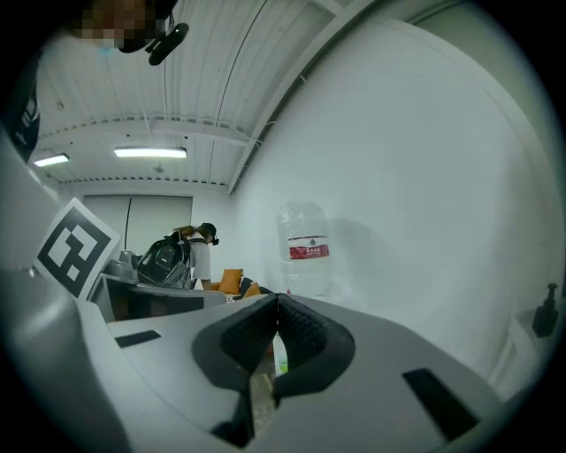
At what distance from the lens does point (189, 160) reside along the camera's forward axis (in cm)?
223.7

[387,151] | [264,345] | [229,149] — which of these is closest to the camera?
[264,345]

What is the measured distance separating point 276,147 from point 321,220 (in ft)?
4.072

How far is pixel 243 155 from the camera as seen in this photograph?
2077mm

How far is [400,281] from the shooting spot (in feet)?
1.380

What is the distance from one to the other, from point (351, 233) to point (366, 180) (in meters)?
0.275

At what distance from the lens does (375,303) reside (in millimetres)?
495

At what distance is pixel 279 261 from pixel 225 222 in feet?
7.882

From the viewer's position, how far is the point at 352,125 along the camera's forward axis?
0.604 m

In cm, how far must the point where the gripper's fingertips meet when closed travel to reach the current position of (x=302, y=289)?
54.5

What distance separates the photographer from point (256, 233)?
6.111 ft

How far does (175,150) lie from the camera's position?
1.460 metres

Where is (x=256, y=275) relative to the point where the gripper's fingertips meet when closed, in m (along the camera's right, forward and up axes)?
(-0.335, 1.746, -0.622)

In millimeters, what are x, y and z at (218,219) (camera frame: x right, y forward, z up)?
(-1529, 3182, 226)

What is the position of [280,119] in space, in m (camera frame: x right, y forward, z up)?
(0.012, 1.364, 1.342)

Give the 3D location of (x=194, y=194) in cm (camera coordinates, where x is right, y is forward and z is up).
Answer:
(-220.4, 304.6, 89.3)

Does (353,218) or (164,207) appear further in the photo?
(164,207)

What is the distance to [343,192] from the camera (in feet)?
2.266

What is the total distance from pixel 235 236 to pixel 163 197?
222.8cm

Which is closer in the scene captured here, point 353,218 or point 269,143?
point 353,218

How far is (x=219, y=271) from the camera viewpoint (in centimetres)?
291.7

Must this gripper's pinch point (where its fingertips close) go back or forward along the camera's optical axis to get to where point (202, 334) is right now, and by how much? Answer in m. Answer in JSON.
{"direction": "back", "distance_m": 0.061}

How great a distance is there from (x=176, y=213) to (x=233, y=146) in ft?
7.383

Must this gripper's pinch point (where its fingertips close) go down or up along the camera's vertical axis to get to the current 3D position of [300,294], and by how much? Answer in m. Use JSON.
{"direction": "down", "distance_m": 0.255}

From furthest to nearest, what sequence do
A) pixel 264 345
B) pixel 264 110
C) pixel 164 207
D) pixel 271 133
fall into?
pixel 164 207
pixel 271 133
pixel 264 110
pixel 264 345

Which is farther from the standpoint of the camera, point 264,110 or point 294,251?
point 264,110

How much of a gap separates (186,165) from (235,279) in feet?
8.414
